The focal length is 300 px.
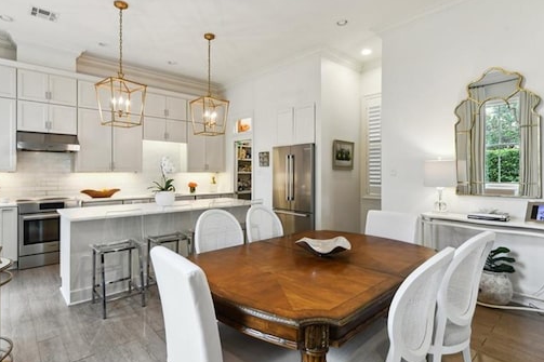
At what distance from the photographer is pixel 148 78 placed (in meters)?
5.41

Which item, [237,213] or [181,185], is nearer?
[237,213]

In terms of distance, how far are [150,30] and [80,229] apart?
8.70 ft

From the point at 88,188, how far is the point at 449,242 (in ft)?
17.4

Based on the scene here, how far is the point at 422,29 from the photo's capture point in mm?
3650

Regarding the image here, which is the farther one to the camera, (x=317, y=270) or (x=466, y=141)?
(x=466, y=141)

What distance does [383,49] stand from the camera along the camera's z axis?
13.2 feet

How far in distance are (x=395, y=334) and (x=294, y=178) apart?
11.9 feet

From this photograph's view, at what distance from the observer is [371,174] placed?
200 inches

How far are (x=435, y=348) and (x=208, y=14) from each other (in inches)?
147

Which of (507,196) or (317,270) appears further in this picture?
(507,196)

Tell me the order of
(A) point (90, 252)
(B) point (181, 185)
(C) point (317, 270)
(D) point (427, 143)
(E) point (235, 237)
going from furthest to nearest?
1. (B) point (181, 185)
2. (D) point (427, 143)
3. (A) point (90, 252)
4. (E) point (235, 237)
5. (C) point (317, 270)

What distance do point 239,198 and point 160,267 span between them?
16.1 feet

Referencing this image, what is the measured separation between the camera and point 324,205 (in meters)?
4.55

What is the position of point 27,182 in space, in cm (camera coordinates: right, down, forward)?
(-368, 2, 421)

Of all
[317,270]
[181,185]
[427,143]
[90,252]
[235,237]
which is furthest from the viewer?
[181,185]

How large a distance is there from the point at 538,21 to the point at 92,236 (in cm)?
480

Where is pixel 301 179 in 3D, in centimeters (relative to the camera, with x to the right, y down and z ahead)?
(43, -2, 467)

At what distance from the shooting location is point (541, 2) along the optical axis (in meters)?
2.92

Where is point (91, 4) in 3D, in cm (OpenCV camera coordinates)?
(-200, -195, 311)

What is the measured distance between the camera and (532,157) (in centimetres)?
298

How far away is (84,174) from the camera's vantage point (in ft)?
15.7

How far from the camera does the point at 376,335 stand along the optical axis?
1.56m
